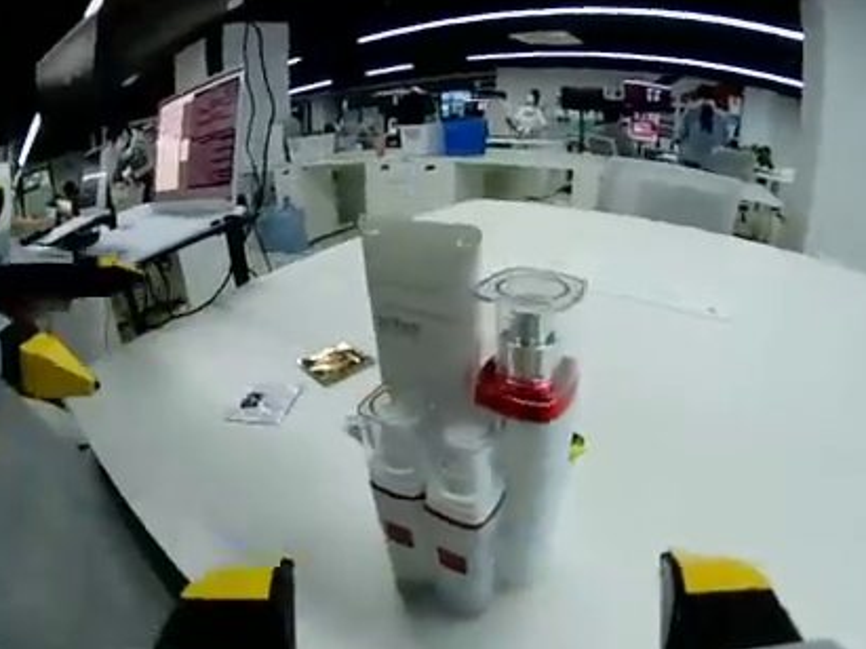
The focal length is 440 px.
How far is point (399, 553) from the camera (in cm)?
20.8
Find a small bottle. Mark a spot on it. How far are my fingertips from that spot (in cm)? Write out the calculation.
Where the fingertips would meet: at (514, 544), depth: about 12.8 cm
Small bottle: at (466, 489), depth: about 16.4 cm
Ahead = object depth - fingertip depth = 16.4 - 12.8 = 3.6 cm
Right of the fingertips: about -1.5 cm
Down from the fingertips: about -0.7 cm
Straight-line distance = sqrt(ahead^2 + right^2 + down^2) = sqrt(3.6^2 + (-1.5)^2 + (-0.7)^2) = 4.0 cm
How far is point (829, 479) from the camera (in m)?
0.268
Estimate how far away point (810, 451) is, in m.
0.297
